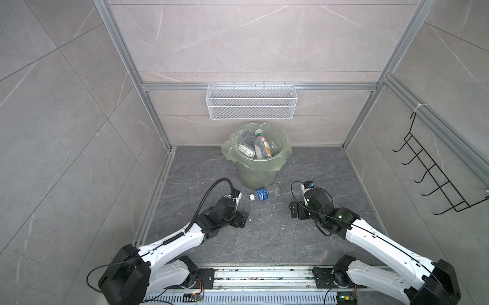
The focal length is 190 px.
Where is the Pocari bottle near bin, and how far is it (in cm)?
(262, 194), 93.8 cm
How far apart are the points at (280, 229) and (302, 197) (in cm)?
22.0
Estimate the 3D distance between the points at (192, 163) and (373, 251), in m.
0.966
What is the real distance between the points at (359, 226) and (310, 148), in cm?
75.2
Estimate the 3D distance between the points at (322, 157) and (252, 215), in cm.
58.8
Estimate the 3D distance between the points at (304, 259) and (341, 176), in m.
0.540
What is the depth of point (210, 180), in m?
1.063
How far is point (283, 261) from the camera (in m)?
0.798
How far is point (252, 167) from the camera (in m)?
0.831
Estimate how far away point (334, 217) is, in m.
0.563
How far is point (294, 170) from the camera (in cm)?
110.9
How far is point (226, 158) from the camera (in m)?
0.896
